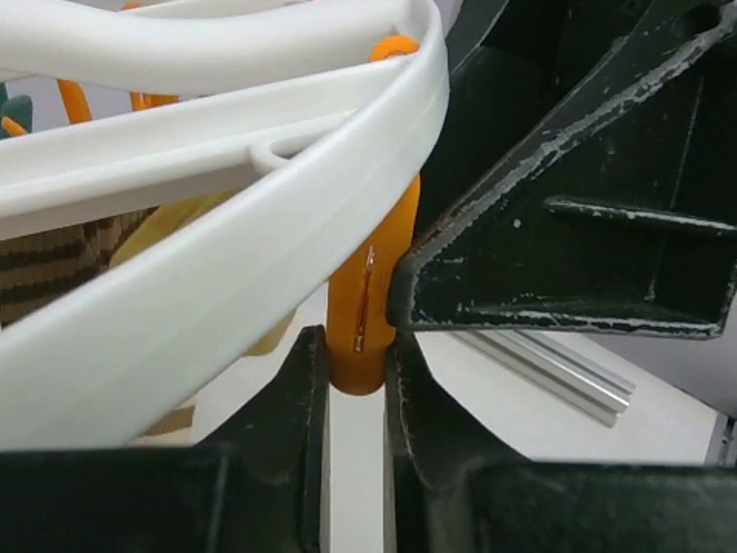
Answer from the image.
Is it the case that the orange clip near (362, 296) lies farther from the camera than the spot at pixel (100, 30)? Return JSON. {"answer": false}
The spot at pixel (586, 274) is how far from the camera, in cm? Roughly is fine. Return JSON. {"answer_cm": 13}
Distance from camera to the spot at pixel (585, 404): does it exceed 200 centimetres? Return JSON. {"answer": false}
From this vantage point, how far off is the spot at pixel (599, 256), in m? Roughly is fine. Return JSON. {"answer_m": 0.13}
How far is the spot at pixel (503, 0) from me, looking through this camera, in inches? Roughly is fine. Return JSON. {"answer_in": 6}
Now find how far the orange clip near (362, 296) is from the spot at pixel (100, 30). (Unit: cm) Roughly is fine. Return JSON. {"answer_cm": 10}
